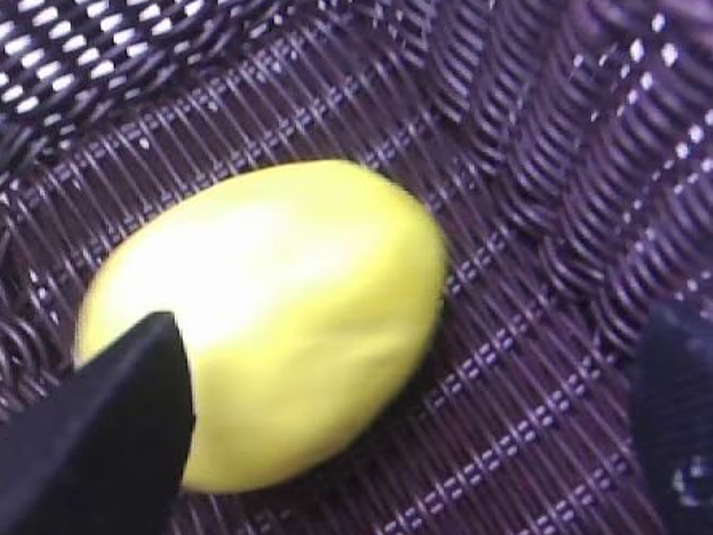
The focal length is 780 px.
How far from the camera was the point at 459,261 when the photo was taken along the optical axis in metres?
0.220

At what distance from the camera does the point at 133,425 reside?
0.334 ft

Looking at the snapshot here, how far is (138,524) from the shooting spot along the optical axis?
106 millimetres

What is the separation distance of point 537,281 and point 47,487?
15.7cm

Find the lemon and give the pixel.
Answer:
[271, 317]

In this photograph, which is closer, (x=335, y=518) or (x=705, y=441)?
(x=705, y=441)

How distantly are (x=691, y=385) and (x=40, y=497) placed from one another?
0.246 ft

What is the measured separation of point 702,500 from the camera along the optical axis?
98mm

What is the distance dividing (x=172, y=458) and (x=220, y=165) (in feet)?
0.459

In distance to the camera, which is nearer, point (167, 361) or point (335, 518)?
point (167, 361)

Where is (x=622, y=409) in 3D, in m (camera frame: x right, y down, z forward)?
(0.068, 0.036, 0.201)

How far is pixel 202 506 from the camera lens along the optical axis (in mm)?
216

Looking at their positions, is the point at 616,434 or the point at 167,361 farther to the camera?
the point at 616,434

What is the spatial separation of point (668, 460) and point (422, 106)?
0.494 ft

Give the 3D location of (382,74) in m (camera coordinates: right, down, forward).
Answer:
(0.008, -0.060, 0.241)

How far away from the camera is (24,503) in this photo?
0.249ft

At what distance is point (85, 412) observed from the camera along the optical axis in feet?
0.301

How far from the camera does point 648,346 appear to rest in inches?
4.43
